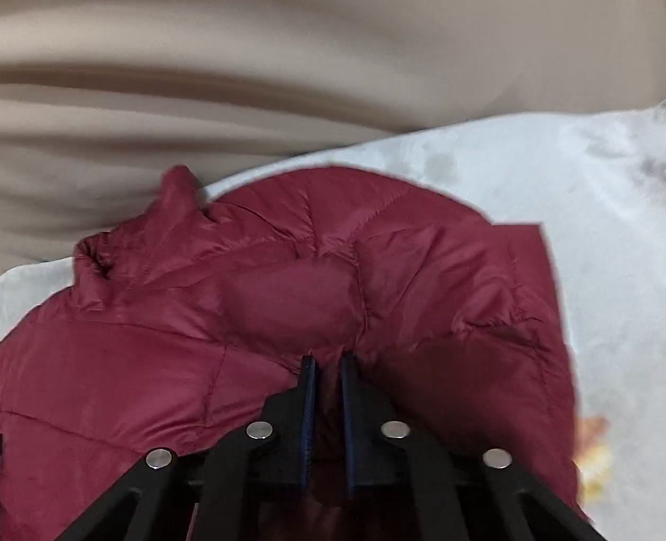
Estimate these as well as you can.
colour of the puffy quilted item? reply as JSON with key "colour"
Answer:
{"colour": "dark red"}
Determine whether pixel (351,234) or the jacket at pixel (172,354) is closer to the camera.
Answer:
The nearer to the camera, of pixel (351,234) and the jacket at pixel (172,354), is the jacket at pixel (172,354).
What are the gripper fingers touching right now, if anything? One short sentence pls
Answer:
The fingertips are at the quilted, puffy fabric item and appear to be touching it.
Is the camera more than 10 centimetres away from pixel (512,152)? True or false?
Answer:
true
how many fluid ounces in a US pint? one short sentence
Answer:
There are 16 US fluid ounces in a US pint.
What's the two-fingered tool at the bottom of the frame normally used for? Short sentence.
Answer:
It is used for grasping and moving objects.
